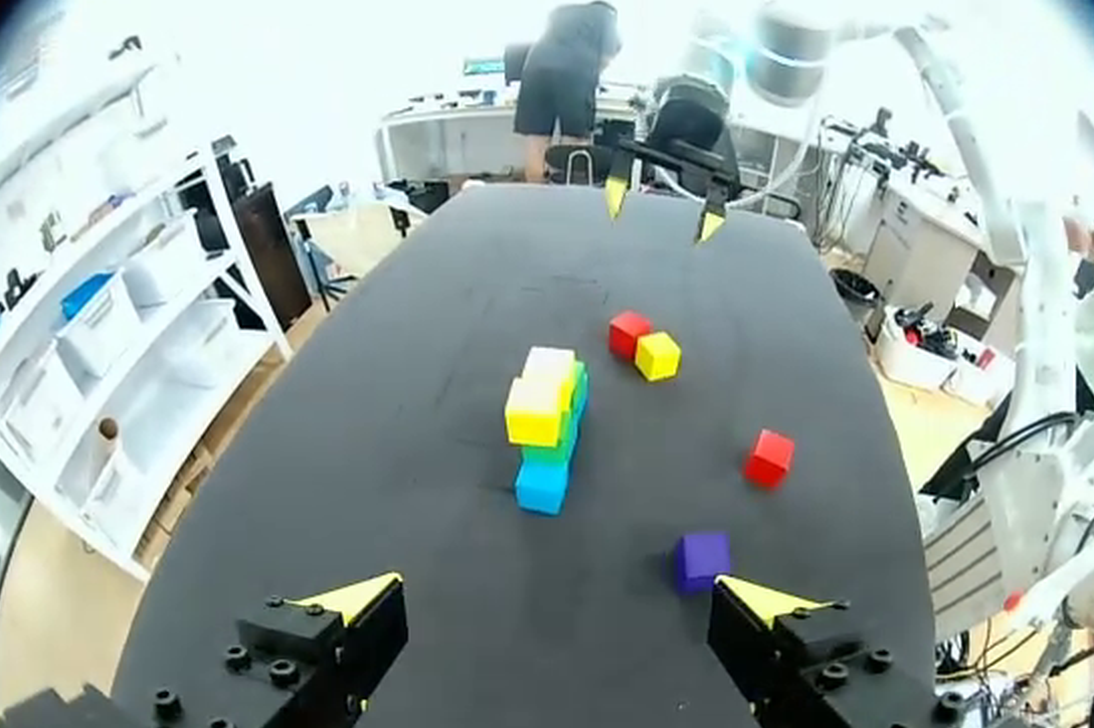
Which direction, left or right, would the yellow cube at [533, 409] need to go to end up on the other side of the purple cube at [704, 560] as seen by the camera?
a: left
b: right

b

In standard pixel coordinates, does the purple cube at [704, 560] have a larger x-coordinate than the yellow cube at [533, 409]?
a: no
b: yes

b

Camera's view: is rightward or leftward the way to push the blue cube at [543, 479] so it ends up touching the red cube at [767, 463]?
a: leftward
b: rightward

b

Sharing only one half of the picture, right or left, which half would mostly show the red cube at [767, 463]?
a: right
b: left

a

